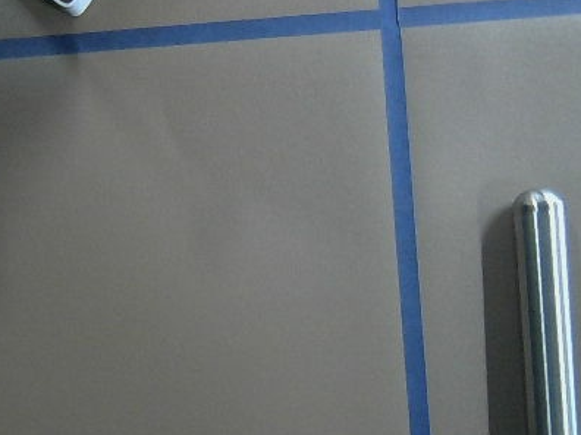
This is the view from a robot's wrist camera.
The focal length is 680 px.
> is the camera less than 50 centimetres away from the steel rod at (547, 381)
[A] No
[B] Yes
[B] Yes
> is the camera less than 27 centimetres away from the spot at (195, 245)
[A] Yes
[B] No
[B] No
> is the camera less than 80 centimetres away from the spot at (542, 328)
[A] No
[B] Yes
[B] Yes
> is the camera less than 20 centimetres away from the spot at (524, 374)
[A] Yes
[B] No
[B] No
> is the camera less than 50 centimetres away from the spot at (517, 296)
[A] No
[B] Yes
[B] Yes
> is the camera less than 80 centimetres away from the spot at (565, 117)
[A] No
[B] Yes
[B] Yes
